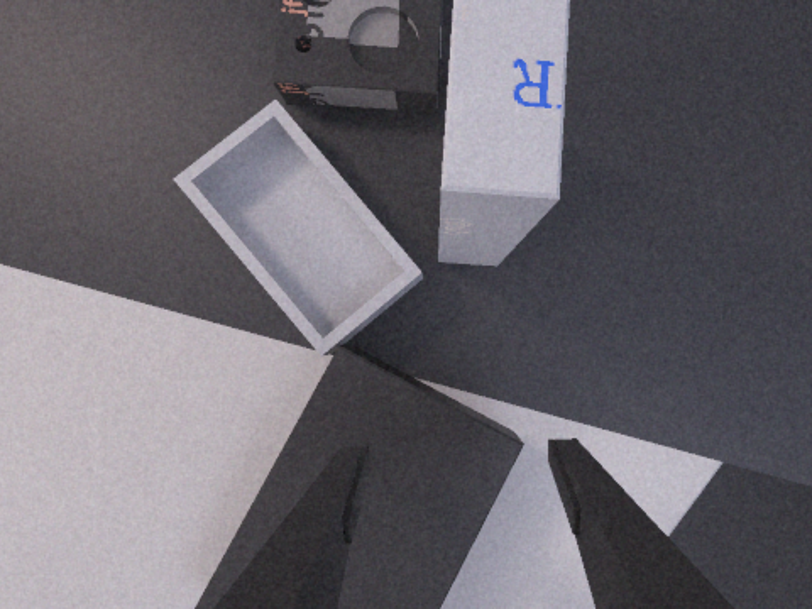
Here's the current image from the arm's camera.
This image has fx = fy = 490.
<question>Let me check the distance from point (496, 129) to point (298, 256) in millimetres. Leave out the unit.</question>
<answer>112</answer>
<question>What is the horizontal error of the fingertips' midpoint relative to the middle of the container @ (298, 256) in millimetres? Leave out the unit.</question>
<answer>90</answer>
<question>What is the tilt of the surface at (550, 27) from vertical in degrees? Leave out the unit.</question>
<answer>90</answer>
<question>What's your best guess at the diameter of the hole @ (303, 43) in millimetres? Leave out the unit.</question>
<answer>6</answer>
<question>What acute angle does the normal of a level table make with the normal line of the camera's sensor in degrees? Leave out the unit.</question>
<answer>5</answer>
